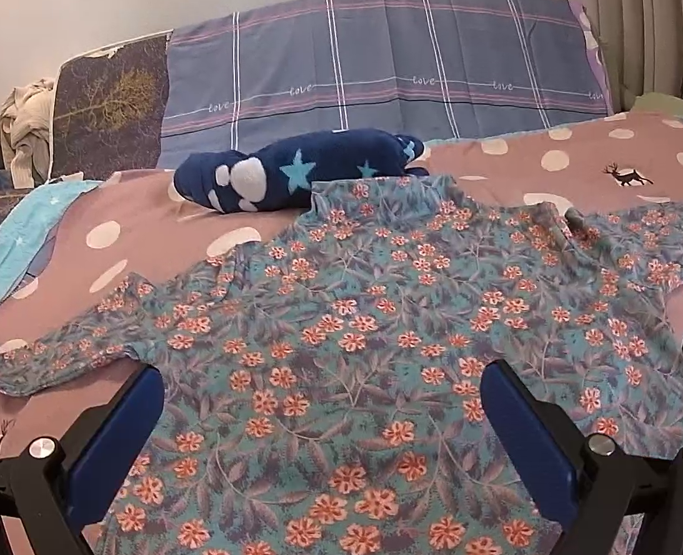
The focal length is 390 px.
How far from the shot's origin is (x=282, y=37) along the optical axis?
3.208 feet

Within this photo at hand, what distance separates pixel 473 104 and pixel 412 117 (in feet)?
0.647

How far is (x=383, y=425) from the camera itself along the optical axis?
8.65 inches

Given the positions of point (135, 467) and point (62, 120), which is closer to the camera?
point (135, 467)

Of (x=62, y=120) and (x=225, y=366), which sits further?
(x=62, y=120)

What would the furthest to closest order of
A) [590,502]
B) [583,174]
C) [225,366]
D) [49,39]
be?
[49,39], [583,174], [225,366], [590,502]

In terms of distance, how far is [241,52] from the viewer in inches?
38.94

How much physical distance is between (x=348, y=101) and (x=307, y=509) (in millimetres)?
994

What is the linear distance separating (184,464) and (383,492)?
4.77 inches

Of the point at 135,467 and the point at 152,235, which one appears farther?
the point at 152,235

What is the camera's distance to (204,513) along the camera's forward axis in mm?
177

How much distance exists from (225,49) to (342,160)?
85.1cm

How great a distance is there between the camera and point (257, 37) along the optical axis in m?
0.983

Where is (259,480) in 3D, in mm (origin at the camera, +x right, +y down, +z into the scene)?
(-46, 118, 197)

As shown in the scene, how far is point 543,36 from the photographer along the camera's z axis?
94.9 centimetres

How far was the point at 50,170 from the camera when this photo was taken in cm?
99.6

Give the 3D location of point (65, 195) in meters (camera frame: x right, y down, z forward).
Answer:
(-0.573, -0.163, 0.637)

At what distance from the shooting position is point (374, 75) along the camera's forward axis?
96.8cm

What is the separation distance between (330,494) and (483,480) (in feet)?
0.281

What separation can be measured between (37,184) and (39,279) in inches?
31.10

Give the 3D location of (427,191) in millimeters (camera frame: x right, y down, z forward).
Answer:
(103, -101, 443)

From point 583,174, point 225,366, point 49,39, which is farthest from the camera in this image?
point 49,39

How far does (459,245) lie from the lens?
390 millimetres
